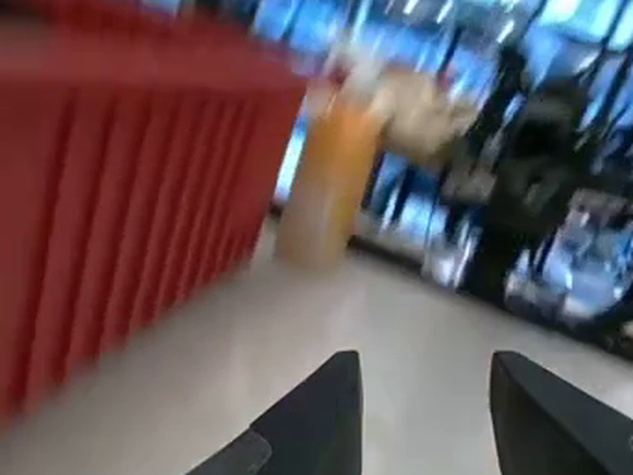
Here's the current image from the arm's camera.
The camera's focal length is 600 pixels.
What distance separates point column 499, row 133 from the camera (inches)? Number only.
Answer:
22.4
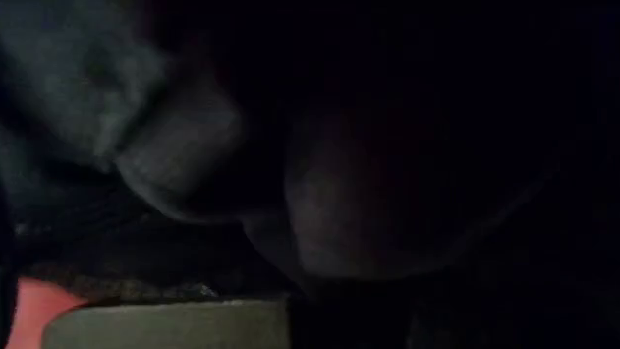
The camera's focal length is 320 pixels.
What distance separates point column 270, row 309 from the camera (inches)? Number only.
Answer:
1.4
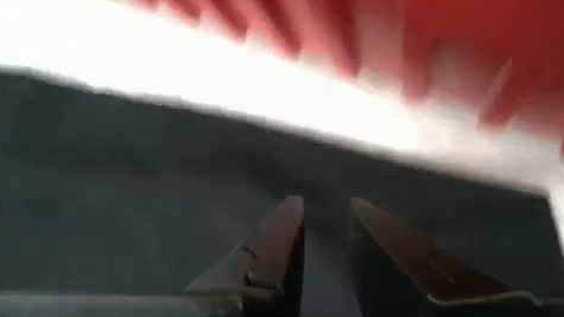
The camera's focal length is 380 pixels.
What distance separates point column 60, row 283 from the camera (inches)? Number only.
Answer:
8.1
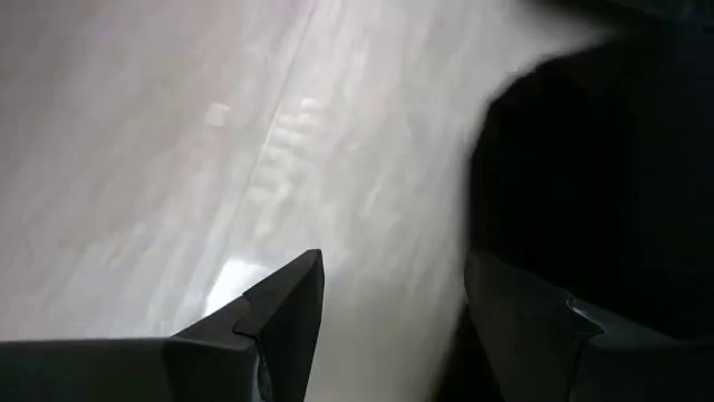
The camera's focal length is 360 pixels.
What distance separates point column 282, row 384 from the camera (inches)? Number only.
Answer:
2.8
